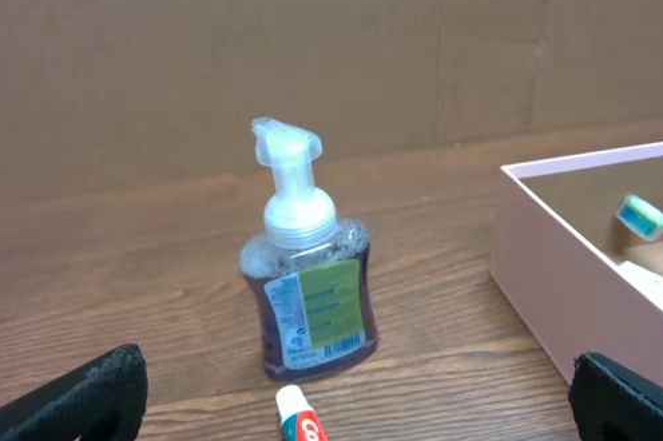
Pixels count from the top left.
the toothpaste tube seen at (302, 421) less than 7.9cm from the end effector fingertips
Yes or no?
No

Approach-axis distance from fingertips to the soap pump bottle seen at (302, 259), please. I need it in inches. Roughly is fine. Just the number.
6

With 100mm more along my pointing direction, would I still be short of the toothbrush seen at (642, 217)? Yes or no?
Yes

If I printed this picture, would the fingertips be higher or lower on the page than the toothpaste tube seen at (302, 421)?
Higher

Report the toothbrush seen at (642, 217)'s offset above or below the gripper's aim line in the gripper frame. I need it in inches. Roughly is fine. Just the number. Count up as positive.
-3

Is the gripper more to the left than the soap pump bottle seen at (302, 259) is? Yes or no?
No

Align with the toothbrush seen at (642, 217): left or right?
right

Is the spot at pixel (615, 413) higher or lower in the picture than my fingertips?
Lower

